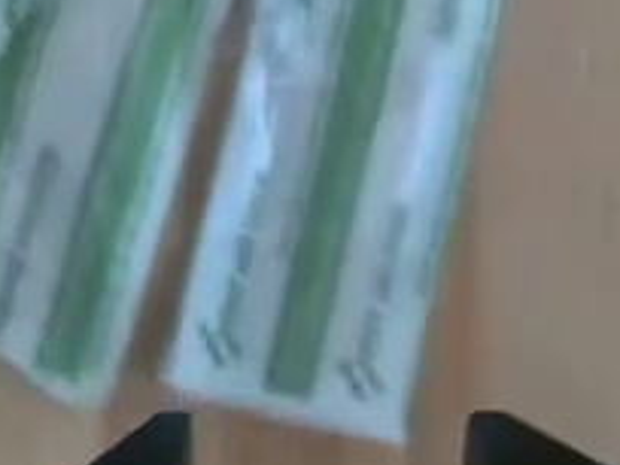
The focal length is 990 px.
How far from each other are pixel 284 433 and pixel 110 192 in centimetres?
4.2

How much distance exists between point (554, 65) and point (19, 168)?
0.08 m

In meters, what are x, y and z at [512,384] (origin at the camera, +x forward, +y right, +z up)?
(0.143, 0.029, -0.022)

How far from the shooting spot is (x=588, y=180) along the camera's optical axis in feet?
0.47

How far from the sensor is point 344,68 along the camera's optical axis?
5.40 inches

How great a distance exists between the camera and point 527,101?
0.463ft

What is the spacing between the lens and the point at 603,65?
142 mm

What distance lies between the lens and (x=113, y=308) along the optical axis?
5.39 inches

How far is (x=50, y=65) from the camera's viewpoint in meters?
0.13

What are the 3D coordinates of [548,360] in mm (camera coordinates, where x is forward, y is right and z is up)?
(143, 34, -18)

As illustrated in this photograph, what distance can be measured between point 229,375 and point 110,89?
4.3 cm

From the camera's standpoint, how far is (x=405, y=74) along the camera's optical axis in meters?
0.14

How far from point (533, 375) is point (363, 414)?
0.99 inches

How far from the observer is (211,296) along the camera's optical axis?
0.448 feet

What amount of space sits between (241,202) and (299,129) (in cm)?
1.3

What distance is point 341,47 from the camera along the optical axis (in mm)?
137

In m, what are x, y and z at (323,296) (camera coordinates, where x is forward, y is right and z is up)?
(0.138, 0.002, -0.009)
